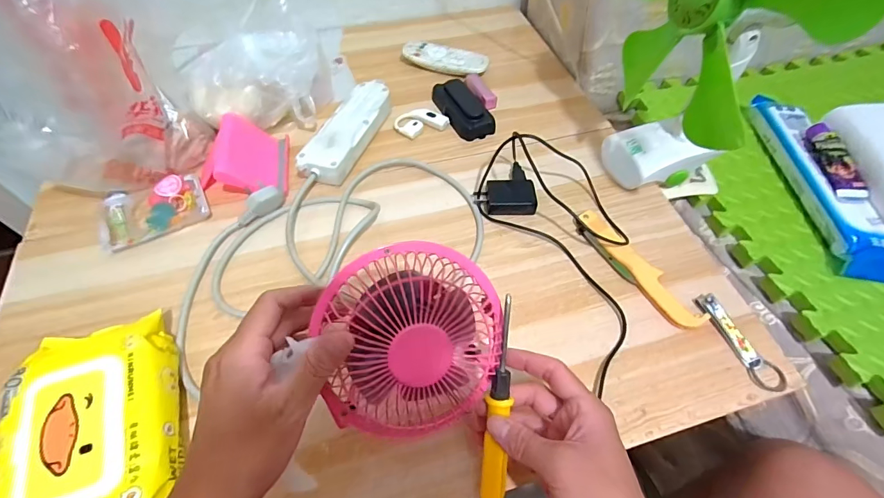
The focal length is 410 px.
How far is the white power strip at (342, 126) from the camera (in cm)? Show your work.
Edge pixels: (381, 81), (307, 173)
True span across the line of sight ≈ 14.8 cm
Span in pixels = √((381 - 307)² + (173 - 81)²) = 118 px
Depth = focal length · true span / span in pixels = 410 · 14.8 / 118 = 51.4 cm
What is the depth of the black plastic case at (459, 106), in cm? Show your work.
Edge pixels: (443, 83), (485, 137)
True span across the line of sight ≈ 9.2 cm
Span in pixels = √((485 - 443)² + (137 - 83)²) = 68 px
Depth = focal length · true span / span in pixels = 410 · 9.2 / 68 = 55.5 cm
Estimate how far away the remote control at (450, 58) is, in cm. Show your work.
Edge pixels: (401, 50), (487, 69)
True span across the line of sight ≈ 13.1 cm
Span in pixels = √((487 - 401)² + (69 - 50)²) = 88 px
Depth = focal length · true span / span in pixels = 410 · 13.1 / 88 = 61.0 cm
